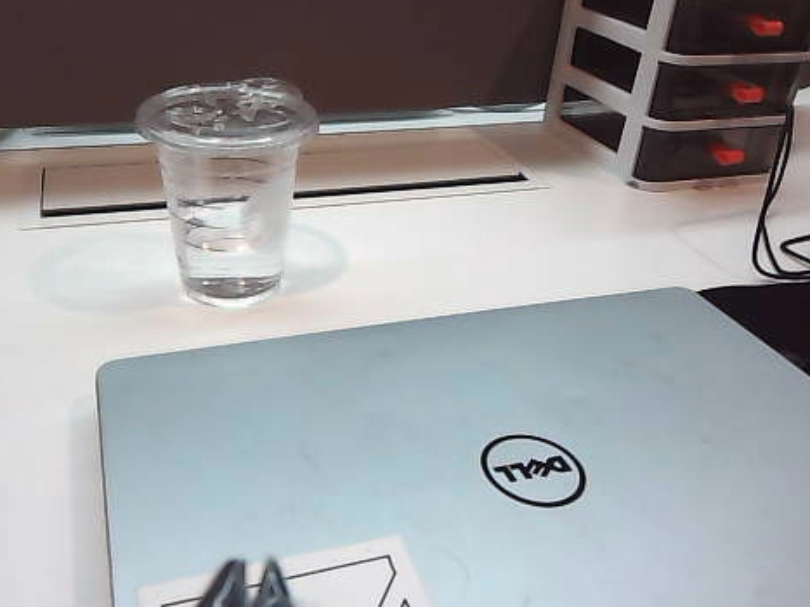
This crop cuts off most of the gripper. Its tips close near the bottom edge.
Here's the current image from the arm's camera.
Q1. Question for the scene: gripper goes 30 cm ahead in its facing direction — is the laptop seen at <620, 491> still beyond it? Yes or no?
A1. No

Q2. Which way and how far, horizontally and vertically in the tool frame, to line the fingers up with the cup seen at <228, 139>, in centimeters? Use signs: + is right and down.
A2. (-4.3, 4.9)

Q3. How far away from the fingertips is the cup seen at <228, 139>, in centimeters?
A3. 31.3

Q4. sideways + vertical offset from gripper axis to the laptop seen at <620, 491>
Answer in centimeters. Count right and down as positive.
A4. (11.9, 14.0)

